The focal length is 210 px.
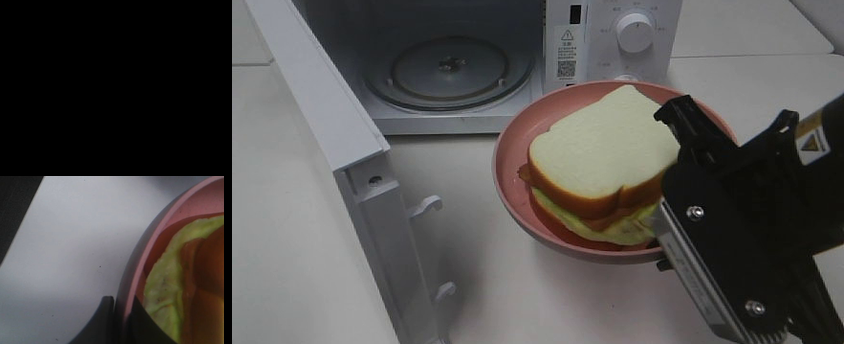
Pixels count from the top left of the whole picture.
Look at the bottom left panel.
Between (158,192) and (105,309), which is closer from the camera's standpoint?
(105,309)

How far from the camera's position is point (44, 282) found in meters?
0.238

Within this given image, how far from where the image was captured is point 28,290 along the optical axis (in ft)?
0.760

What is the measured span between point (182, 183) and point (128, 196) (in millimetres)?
93

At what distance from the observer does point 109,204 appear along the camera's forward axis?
0.257 meters

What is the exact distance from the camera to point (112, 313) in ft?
0.331

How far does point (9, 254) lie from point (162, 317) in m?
0.171

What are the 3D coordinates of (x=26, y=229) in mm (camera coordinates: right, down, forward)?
(-90, -32, 222)

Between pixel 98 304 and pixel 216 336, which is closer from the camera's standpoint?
pixel 216 336

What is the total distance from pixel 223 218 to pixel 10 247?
197mm

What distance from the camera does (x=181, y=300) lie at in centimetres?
12.4

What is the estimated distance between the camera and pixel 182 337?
0.123 meters

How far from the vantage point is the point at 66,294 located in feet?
0.823

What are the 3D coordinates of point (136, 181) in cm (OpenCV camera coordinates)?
(3.2, -10.2, 26.9)

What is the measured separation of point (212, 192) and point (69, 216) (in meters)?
0.153

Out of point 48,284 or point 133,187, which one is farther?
point 133,187

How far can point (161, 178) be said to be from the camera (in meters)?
0.284
